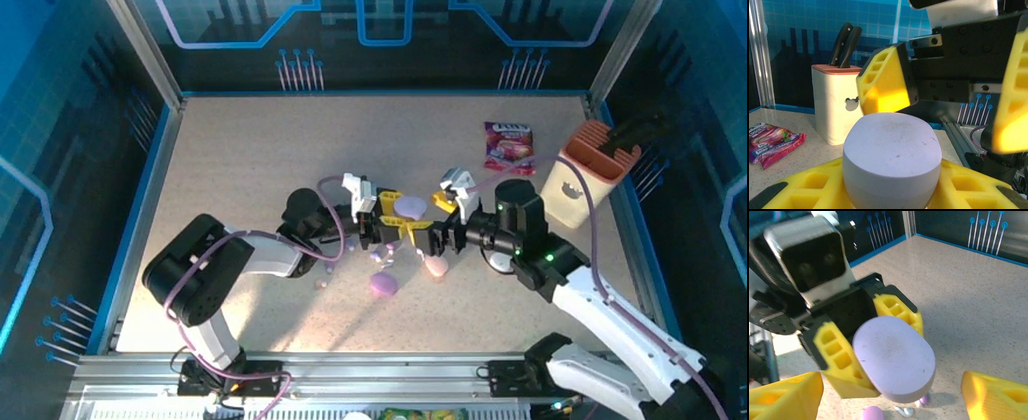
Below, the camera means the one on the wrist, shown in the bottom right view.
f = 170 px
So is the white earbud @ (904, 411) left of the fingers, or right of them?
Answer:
Right.
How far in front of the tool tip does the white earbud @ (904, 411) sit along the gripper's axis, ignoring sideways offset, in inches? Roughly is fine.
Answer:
5 in.
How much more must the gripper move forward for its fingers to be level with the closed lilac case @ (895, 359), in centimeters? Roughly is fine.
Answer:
1 cm.
